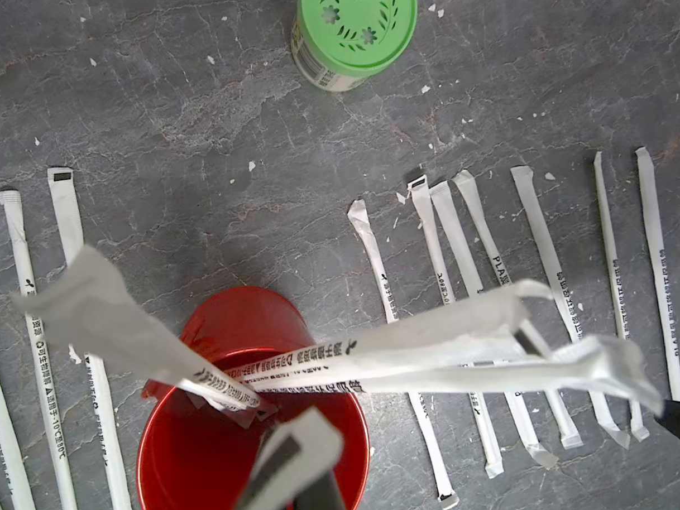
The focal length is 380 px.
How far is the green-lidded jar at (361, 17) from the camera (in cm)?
21.2
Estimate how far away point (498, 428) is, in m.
0.30
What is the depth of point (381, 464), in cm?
28.6
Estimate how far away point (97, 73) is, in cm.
23.5
